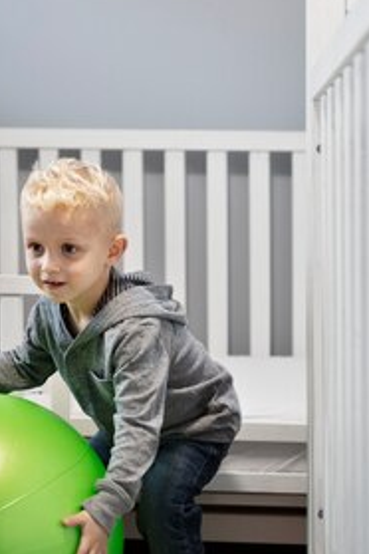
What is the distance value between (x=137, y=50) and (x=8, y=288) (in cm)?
88

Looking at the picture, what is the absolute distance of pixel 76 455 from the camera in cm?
130

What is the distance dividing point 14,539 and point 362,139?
57 centimetres

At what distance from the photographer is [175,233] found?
2221mm

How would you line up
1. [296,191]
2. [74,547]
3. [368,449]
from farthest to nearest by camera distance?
[296,191] > [74,547] > [368,449]

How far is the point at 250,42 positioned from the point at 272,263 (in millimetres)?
440

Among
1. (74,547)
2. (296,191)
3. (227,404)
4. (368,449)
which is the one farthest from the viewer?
(296,191)

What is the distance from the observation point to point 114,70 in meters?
2.26

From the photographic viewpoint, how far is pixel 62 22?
225cm

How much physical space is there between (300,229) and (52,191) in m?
0.93

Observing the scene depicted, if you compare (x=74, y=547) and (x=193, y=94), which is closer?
(x=74, y=547)

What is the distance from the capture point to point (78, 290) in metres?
1.40

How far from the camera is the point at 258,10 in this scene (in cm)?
224

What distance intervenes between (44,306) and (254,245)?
797mm

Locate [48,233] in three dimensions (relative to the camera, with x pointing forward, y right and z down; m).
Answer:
(1.38, -0.17, -0.05)

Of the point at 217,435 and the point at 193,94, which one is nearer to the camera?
the point at 217,435

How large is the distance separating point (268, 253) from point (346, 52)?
129 centimetres

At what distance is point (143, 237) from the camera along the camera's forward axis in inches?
88.6

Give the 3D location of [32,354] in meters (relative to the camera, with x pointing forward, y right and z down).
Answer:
(1.55, -0.21, 0.11)

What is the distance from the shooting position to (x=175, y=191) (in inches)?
87.1

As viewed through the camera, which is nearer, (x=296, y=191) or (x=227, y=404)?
(x=227, y=404)

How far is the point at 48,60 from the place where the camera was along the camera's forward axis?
7.41 feet

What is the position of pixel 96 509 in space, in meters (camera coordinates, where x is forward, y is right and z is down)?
(1.25, -0.10, 0.26)
